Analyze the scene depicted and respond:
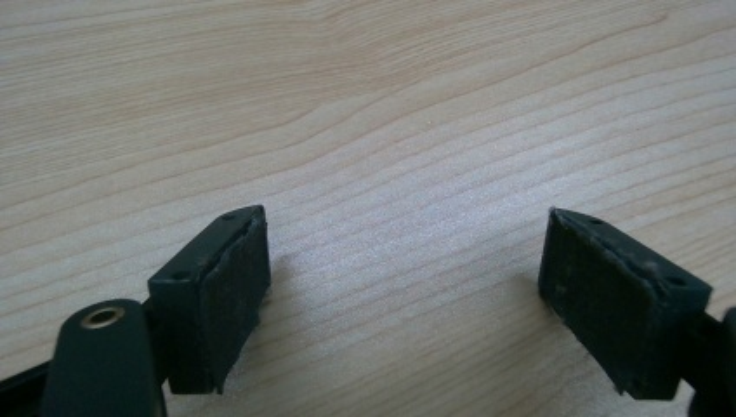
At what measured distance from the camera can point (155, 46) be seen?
0.153m

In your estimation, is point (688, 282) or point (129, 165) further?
point (129, 165)

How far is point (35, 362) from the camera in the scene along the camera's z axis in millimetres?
100

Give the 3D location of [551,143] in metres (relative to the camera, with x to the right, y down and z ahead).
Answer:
(0.067, -0.024, 0.137)

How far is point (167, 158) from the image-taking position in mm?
128

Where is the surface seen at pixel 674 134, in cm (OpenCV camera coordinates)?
(11.4, -2.8, 13.9)

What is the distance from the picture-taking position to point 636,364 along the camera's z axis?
0.066 metres

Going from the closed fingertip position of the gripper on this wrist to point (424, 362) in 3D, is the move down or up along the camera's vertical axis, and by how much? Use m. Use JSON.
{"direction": "down", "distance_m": 0.035}

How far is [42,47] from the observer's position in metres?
0.151

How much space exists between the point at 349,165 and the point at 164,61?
0.089 metres

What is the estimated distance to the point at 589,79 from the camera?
150mm

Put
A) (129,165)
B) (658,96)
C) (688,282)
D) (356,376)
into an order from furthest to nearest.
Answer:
1. (658,96)
2. (129,165)
3. (356,376)
4. (688,282)

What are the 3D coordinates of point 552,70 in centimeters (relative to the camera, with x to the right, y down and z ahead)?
(7.5, -5.6, 15.2)

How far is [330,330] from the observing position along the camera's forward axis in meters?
0.108

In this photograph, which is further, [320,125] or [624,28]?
[624,28]

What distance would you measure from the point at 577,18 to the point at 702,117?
0.214 ft

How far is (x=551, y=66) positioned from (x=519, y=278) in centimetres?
9.2

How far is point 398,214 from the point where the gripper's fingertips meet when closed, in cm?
1.1

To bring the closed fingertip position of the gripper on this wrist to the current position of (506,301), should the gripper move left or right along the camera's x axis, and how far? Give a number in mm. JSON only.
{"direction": "right", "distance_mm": 32}

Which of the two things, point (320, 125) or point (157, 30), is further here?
point (157, 30)

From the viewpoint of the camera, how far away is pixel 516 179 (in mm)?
130

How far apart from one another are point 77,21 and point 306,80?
105 millimetres

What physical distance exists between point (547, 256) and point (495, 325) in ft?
0.096

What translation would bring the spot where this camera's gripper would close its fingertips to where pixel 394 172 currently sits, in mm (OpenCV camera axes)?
(0, -20, 16)

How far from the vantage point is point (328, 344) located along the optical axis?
10.6 centimetres

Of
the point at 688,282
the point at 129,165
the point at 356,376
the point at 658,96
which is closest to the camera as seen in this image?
the point at 688,282

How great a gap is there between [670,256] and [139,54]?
20.8cm
